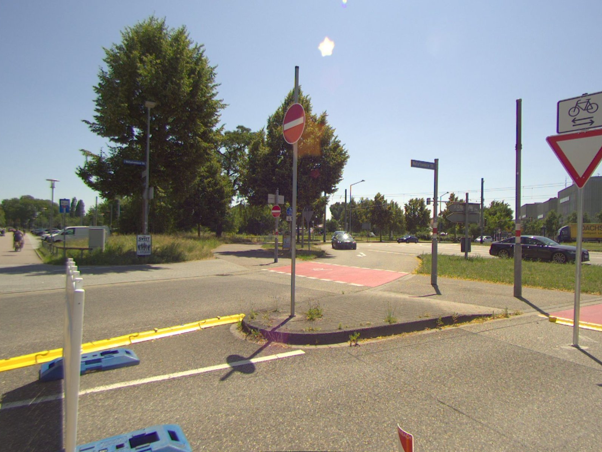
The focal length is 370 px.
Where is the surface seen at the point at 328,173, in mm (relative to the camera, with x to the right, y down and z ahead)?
(1993, -3594, 26691)

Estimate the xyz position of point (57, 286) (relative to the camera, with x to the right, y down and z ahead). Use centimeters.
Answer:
(-436, 103, 666)

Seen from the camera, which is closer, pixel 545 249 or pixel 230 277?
pixel 230 277

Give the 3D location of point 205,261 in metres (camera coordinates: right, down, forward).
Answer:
(-4.27, 1.52, 16.67)

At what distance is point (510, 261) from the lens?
16.5 meters

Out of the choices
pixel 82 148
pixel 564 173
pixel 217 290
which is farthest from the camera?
pixel 82 148

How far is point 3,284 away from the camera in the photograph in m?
6.19

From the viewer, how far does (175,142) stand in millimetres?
21265

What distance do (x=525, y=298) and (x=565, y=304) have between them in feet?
2.42

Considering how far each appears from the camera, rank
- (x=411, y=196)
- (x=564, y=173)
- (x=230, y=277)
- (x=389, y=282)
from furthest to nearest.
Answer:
(x=411, y=196), (x=230, y=277), (x=389, y=282), (x=564, y=173)

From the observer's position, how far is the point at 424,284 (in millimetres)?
10198

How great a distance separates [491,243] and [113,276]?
68.6 ft

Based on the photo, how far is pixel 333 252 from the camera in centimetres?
2562

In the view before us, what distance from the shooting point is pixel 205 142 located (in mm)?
19979

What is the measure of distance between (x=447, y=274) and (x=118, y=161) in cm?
1642

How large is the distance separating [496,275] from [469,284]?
7.22ft

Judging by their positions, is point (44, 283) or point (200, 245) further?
point (200, 245)

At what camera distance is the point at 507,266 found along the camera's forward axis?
13742mm

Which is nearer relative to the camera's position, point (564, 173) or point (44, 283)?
point (564, 173)

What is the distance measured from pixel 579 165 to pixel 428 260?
411 inches

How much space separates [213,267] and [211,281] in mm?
4231

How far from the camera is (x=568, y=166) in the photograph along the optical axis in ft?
16.9

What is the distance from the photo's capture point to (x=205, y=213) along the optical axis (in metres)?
37.1
